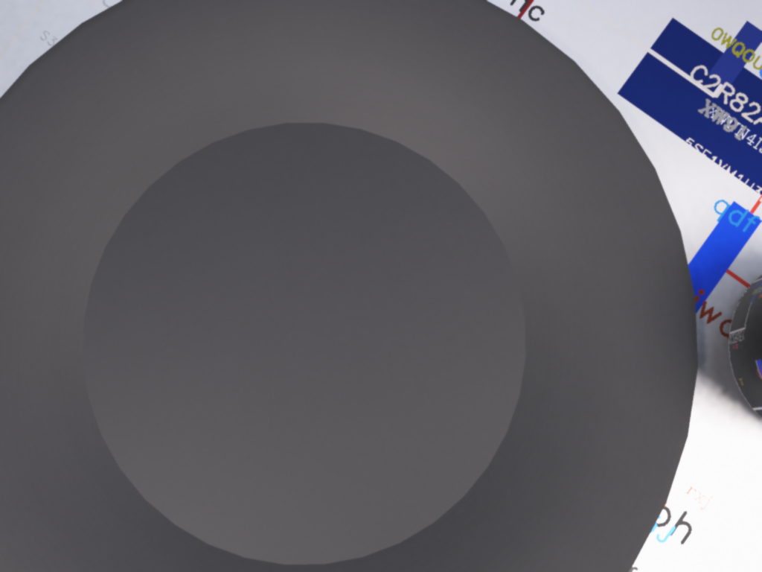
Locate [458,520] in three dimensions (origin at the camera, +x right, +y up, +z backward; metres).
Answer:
(0.026, -0.080, -0.439)

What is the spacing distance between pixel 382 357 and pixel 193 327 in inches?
2.63

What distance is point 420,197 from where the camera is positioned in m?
0.455

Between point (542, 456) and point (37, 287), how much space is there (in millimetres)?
183

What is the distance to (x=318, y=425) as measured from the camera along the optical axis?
17.51 inches

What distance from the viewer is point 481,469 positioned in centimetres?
44.3

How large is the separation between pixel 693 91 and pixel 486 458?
0.151 metres

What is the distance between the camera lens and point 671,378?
1.423 ft

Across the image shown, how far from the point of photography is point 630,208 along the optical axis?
44.2 centimetres

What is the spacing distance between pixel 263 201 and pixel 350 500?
0.109m

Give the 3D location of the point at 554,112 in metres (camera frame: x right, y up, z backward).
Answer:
(0.060, 0.060, -0.448)

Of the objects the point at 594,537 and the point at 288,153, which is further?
the point at 288,153

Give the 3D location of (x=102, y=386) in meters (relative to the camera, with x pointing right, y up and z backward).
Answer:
(-0.097, -0.035, -0.447)

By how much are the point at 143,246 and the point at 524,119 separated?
0.463 ft

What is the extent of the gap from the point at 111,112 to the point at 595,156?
16.9 centimetres

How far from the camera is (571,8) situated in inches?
18.40

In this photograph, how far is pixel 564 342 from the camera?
444 mm

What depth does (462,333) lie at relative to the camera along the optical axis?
1.472 feet

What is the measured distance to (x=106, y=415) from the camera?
1.461 feet
